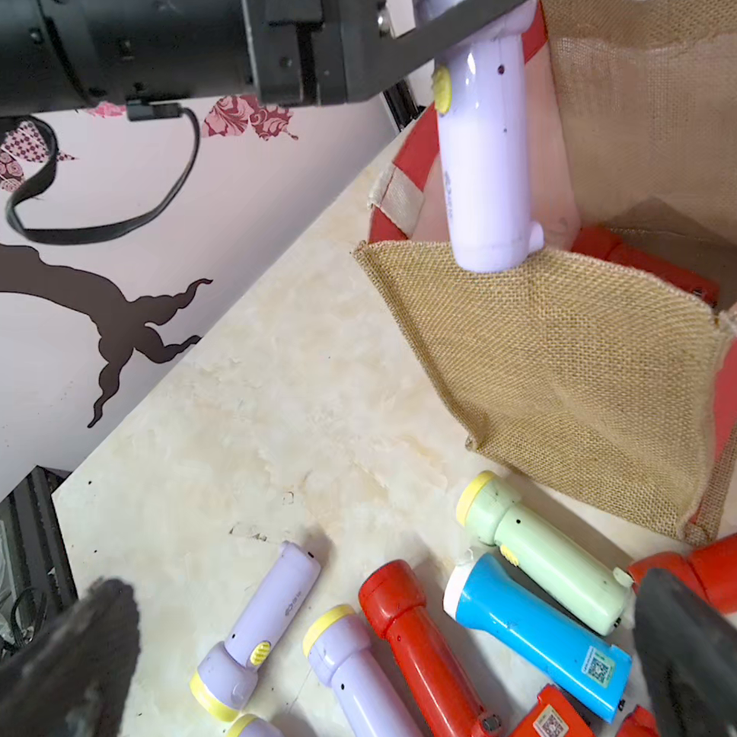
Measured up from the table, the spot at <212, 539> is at 0 mm.
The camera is 417 mm above the table.
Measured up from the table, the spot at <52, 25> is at 394 mm.
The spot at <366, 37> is 355 mm above the table.
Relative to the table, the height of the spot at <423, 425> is 0 mm.
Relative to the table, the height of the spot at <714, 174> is 100 mm.
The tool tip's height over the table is 320 mm.
